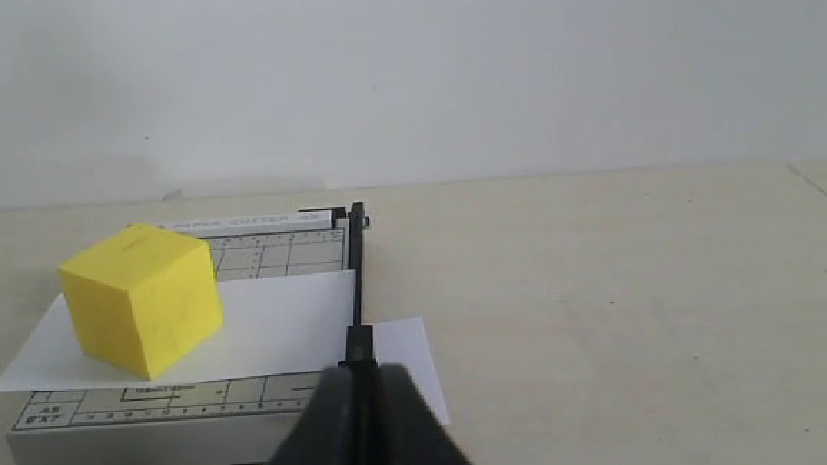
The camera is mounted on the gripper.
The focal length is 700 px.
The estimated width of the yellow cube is 9cm.
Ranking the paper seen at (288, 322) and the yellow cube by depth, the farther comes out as the paper.
